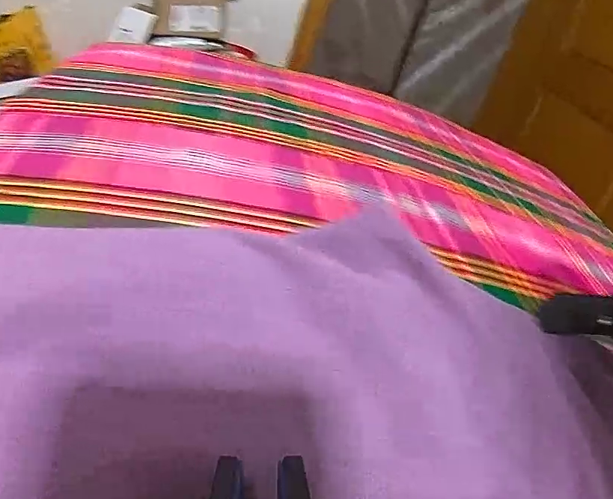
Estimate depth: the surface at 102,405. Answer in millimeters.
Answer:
about 120 millimeters
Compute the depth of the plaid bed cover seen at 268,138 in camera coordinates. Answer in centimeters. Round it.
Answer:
about 36 centimeters
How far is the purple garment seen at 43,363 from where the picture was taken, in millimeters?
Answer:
about 122 millimeters
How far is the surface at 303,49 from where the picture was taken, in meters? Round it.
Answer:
about 1.36 meters
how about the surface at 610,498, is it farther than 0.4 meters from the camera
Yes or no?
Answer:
no
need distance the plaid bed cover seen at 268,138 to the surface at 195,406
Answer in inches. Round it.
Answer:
about 11 inches
